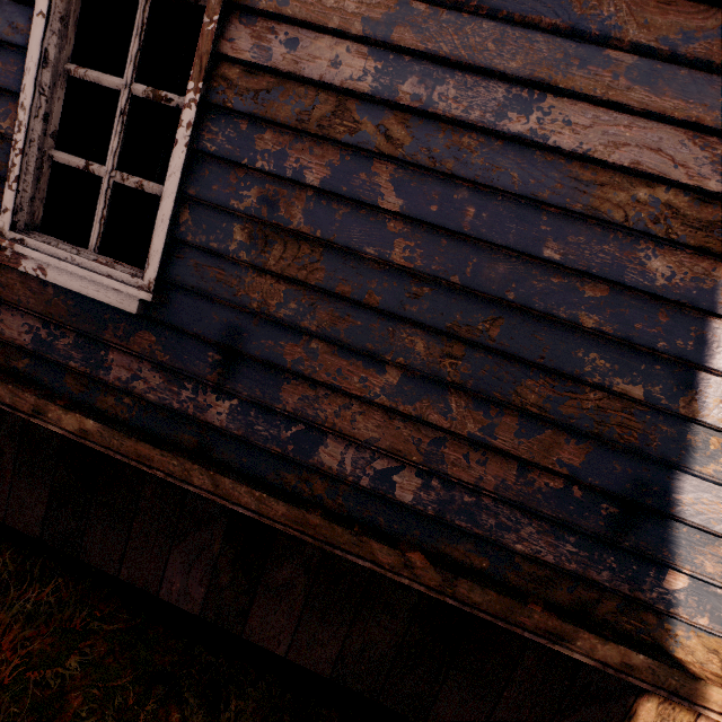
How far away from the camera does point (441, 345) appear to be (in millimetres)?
1661

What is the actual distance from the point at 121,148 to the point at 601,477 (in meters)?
2.83

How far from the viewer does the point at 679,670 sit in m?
1.55

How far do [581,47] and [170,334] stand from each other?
222 cm

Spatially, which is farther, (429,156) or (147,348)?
(147,348)

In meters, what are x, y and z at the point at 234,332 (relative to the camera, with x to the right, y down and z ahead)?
(-0.64, -0.14, 1.81)

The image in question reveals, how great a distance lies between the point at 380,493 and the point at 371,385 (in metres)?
0.54

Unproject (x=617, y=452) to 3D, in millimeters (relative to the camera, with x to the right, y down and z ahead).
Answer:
(1134, 406, 1596)

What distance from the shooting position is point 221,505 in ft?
6.77

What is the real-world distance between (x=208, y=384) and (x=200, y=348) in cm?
19

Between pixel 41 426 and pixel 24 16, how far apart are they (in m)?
2.18

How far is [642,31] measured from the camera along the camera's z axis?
139 centimetres

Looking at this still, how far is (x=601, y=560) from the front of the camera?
1653 millimetres

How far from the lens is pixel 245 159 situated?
1.69 meters

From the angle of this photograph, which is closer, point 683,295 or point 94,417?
point 683,295

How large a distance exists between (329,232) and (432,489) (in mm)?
1309

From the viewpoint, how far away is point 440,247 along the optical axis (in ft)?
5.29

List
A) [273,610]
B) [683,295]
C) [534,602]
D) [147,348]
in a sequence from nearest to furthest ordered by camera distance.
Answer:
[683,295]
[534,602]
[147,348]
[273,610]

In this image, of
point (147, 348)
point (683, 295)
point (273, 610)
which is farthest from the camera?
point (273, 610)

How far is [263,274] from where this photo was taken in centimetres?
176

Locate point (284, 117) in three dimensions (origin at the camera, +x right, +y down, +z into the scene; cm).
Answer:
(-35, -111, 164)

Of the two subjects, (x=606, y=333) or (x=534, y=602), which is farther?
(x=534, y=602)

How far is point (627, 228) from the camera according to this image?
4.85ft
